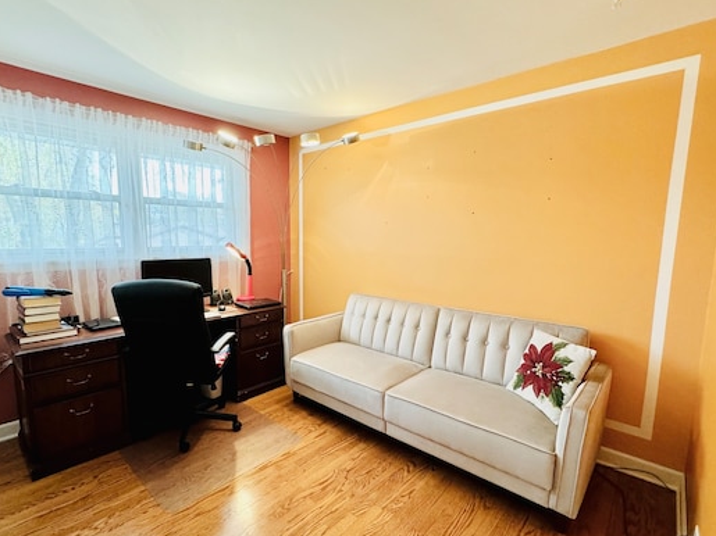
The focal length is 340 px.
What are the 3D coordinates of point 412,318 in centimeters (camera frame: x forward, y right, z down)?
(269, 41, 40)

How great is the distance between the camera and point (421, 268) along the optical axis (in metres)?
2.86

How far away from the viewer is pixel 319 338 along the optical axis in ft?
9.48

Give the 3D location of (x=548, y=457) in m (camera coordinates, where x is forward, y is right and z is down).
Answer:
(1.56, 0.86, 0.86)

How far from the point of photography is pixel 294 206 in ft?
12.4

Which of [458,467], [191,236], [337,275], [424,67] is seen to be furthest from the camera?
[337,275]

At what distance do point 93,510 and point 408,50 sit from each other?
297 cm

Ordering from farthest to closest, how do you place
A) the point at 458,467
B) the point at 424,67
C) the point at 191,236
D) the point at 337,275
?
the point at 337,275, the point at 191,236, the point at 424,67, the point at 458,467

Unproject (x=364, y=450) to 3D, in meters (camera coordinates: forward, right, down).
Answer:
(2.19, 0.04, 1.19)

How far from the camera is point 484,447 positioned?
67.9 inches

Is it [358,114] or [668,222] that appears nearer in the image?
[668,222]

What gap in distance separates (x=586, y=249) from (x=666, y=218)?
1.25 ft

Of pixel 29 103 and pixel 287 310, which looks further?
pixel 287 310

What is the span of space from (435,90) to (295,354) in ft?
7.48

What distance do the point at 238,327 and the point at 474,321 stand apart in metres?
1.83

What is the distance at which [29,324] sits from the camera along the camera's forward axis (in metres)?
1.91

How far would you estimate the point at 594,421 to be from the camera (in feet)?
5.31

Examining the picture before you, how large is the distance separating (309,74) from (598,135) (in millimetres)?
1794

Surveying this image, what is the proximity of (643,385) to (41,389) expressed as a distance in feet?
11.1

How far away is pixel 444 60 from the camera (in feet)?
7.06

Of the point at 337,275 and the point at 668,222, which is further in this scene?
the point at 337,275

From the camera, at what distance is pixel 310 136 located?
2.91m

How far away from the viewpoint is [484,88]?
2479 mm
